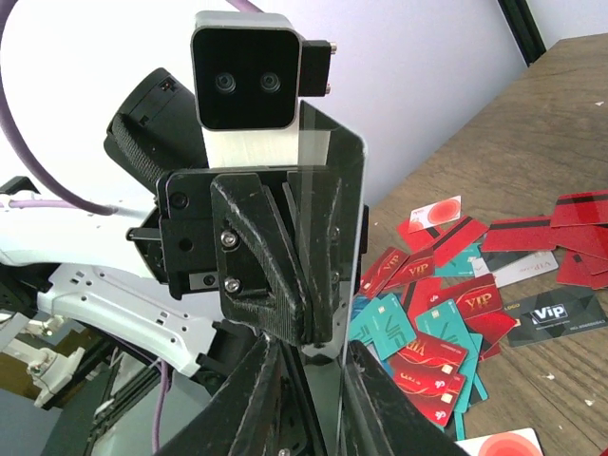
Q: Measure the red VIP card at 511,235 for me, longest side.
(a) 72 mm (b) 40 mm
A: (a)
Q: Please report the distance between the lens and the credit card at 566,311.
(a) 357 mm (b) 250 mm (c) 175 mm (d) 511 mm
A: (a)
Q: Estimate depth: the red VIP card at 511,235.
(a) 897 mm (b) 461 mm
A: (b)
